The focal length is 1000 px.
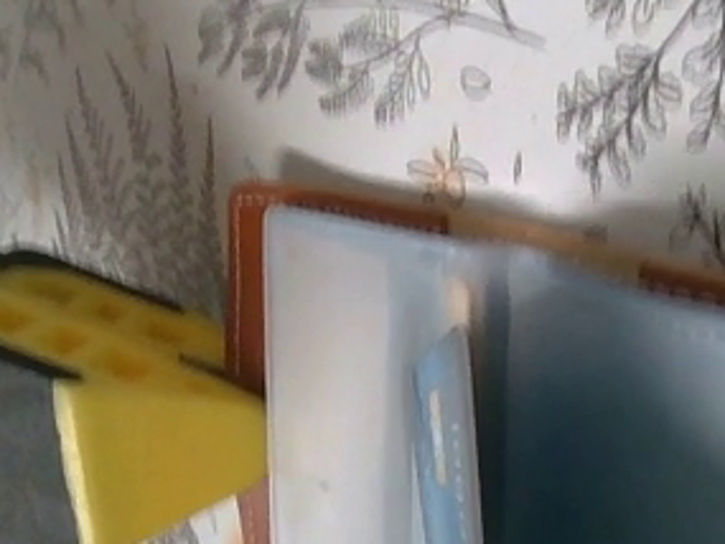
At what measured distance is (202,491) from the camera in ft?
0.60

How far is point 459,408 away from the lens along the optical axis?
12.0cm

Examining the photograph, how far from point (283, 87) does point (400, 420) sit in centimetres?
7.1

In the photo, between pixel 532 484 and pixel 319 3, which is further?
pixel 319 3

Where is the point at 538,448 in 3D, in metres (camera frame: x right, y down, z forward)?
(0.022, 0.022, 0.123)

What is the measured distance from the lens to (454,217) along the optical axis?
0.475 ft

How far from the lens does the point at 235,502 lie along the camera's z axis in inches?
9.17

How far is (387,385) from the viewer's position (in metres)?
0.15

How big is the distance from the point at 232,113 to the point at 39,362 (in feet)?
0.21

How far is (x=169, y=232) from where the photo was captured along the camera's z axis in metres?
0.25

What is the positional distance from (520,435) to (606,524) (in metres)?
0.02

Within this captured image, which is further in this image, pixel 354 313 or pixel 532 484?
pixel 354 313

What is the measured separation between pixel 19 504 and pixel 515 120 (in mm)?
109

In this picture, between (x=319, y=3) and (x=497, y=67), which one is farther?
(x=319, y=3)

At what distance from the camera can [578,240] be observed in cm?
12.2

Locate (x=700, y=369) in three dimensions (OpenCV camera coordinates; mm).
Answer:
(34, 10, 98)

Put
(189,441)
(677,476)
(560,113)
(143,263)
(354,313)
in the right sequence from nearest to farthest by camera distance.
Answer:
(677,476), (560,113), (354,313), (189,441), (143,263)

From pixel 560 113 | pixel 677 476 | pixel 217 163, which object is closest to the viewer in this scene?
pixel 677 476

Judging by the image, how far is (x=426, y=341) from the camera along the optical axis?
14.0 centimetres

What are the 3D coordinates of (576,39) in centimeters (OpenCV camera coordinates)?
(2.6, -2.8, 12.0)

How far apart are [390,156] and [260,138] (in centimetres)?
4.7

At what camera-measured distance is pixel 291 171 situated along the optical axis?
0.619ft

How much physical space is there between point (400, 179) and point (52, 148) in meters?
0.21
